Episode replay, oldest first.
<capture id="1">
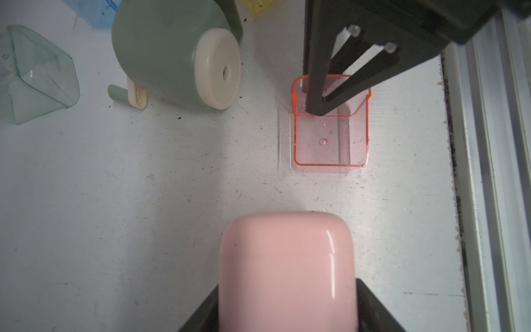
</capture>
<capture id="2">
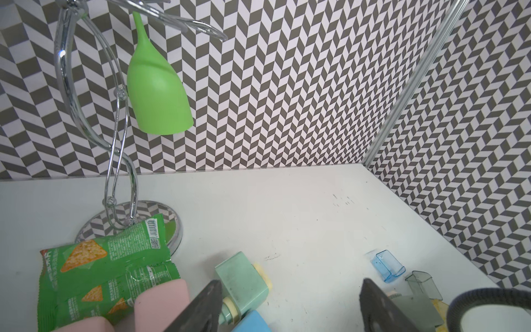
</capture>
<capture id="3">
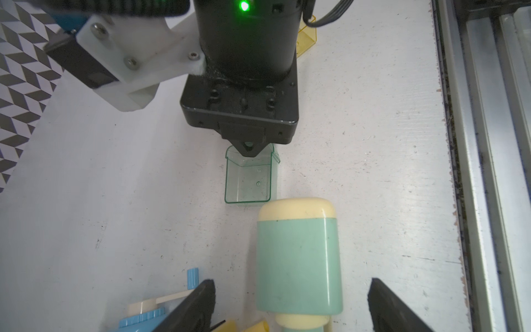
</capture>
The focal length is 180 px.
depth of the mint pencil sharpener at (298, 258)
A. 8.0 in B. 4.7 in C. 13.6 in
B.

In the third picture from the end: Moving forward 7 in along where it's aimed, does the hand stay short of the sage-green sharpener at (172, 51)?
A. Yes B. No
B.

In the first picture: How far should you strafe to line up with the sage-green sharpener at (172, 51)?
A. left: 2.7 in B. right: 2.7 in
A.

